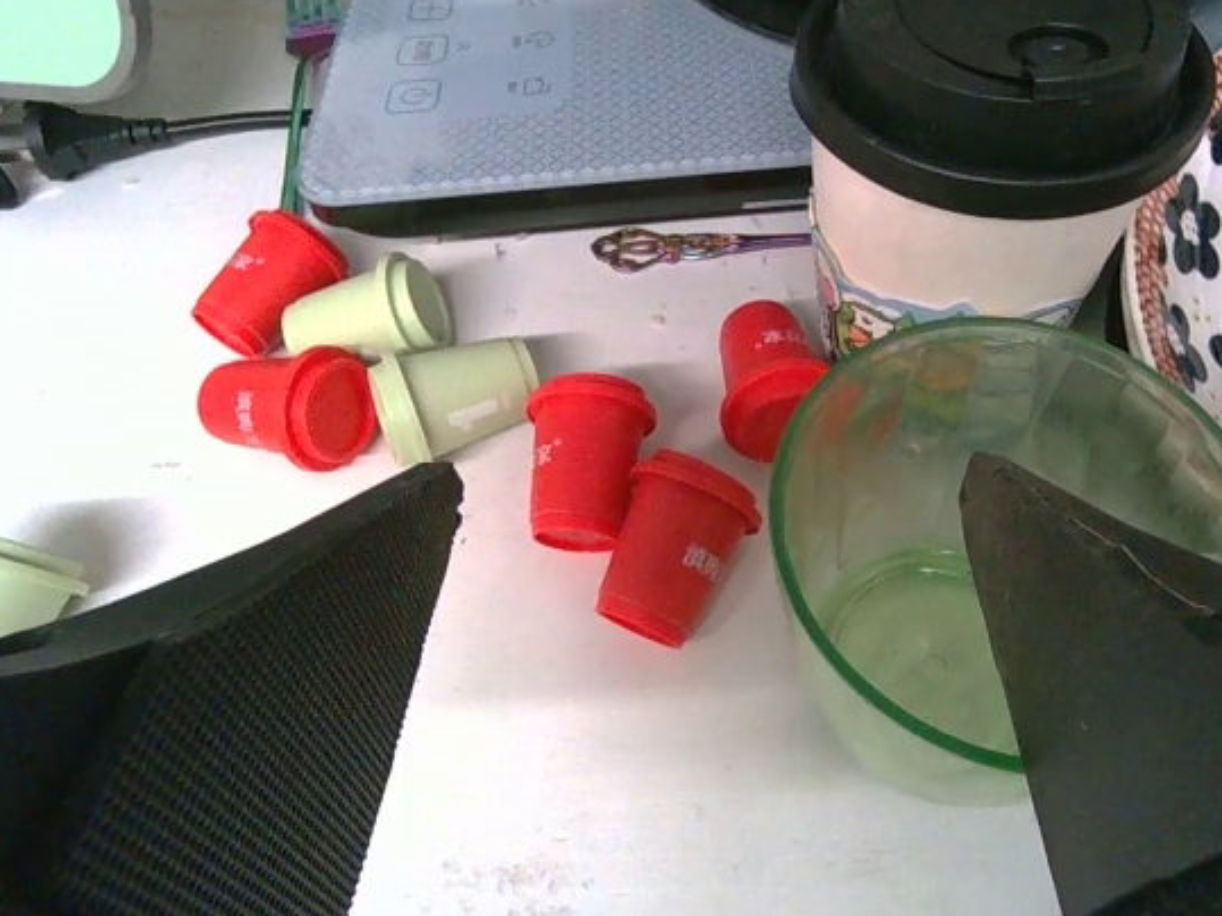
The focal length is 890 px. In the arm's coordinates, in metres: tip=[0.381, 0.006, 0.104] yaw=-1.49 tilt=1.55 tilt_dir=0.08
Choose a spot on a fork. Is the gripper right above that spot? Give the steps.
Fork: pixel (311, 3)
Where the gripper would land: (711, 684)
Gap right in the image ≈ -0.181 m
Gap up in the image ≈ 0.307 m
Image right, in the arm's axes = (cos(yaw), sin(yaw)) = (cos(-1.49), sin(-1.49)) = (0.081, -0.997)
Image up, in the arm's axes = (-sin(yaw), cos(yaw)) = (0.997, 0.081)
Move = gap right × image right + gap up × image up = -0.181 × (0.081, -0.997) + 0.307 × (0.997, 0.081) = (0.291, 0.205) m
New position = tip + move = (0.381, 0.006) + (0.291, 0.205) = (0.672, 0.211) m
Distance to move = √(0.291² + 0.205²) = 0.356 m
Lined up (within 0.02 m)? 0.356 ≥ 0.02, so no
